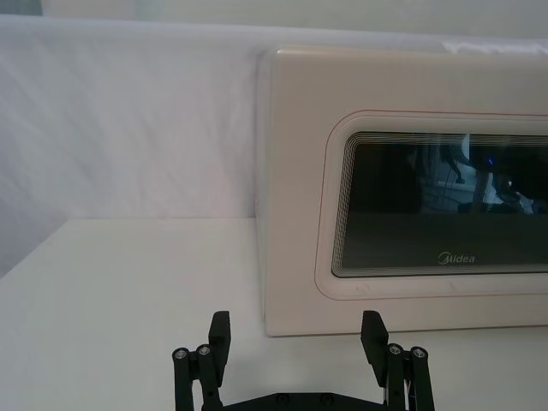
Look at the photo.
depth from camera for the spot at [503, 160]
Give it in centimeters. I'd estimate 26.2 cm.
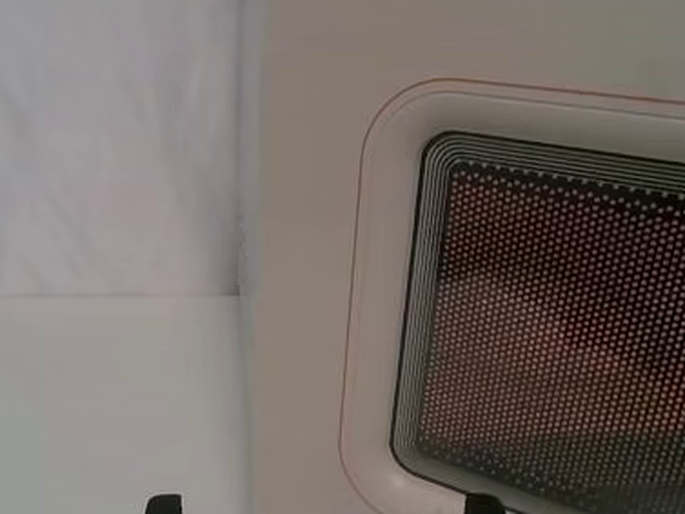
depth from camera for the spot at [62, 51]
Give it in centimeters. I'd estimate 48.3 cm.
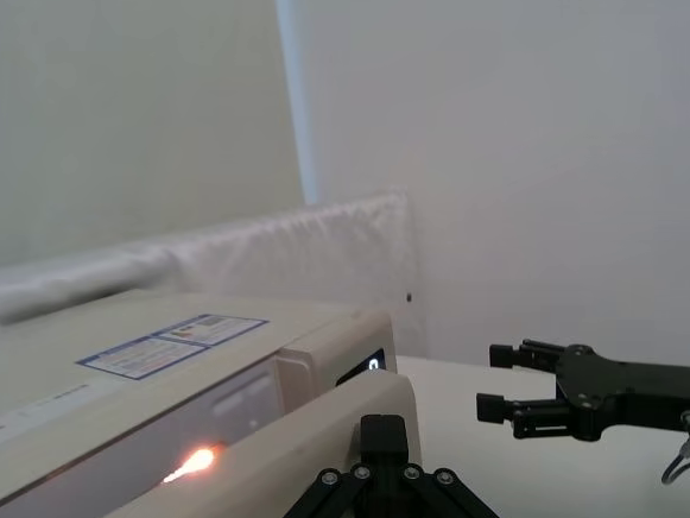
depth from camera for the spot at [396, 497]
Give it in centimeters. I'd estimate 14.1 cm.
